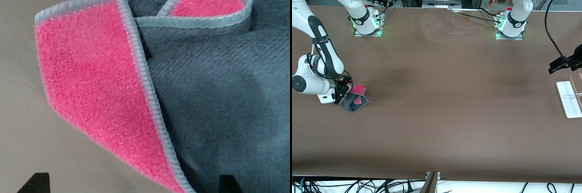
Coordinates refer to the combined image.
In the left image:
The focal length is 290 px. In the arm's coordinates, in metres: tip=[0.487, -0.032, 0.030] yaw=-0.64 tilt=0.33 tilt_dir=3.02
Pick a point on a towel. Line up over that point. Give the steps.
Towel: pixel (245, 81)
Spot straight below the gripper: (154, 149)
Gap right in the picture ~ 0.054 m
Gap up in the picture ~ 0.059 m
Picture right, in the arm's axes = (cos(yaw), sin(yaw)) = (cos(-0.64), sin(-0.64)) = (0.802, -0.597)
Picture up, in the arm's axes = (-sin(yaw), cos(yaw)) = (0.597, 0.802)
Move = gap right * picture right + gap up * picture up = 0.054 * (0.802, -0.597) + 0.059 * (0.597, 0.802) = (0.079, 0.015) m
Target = tip + move = (0.487, -0.032) + (0.079, 0.015) = (0.566, -0.017) m
Length of the move = sqrt(0.079**2 + 0.015**2) = 0.080 m
Lined up already (within 0.02 m)? 0.080 >= 0.02, so no
